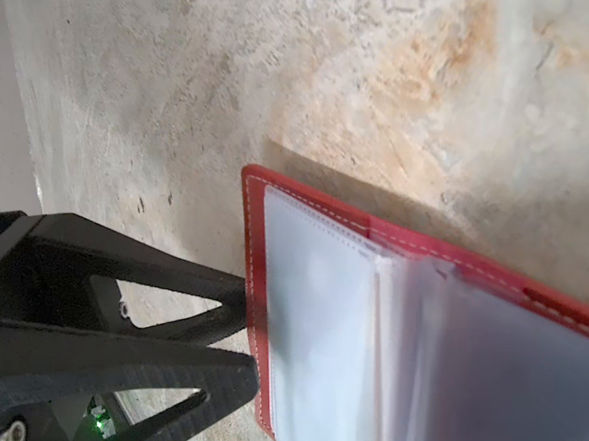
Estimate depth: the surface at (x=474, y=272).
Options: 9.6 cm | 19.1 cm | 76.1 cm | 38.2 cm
9.6 cm

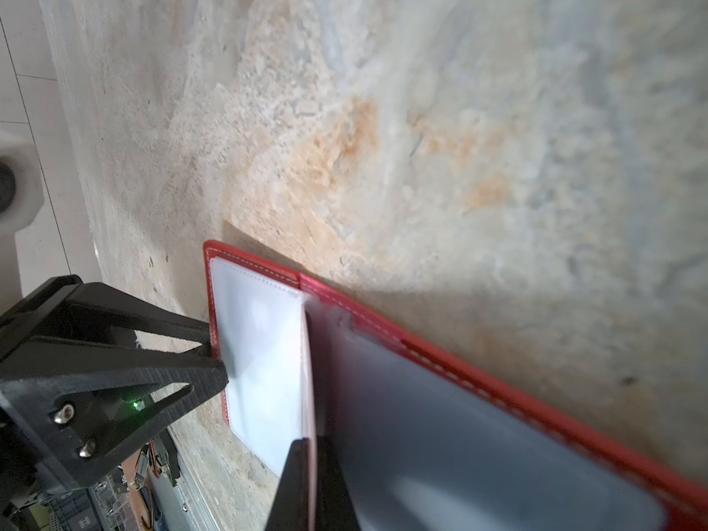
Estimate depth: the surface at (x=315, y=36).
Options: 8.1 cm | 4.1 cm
8.1 cm

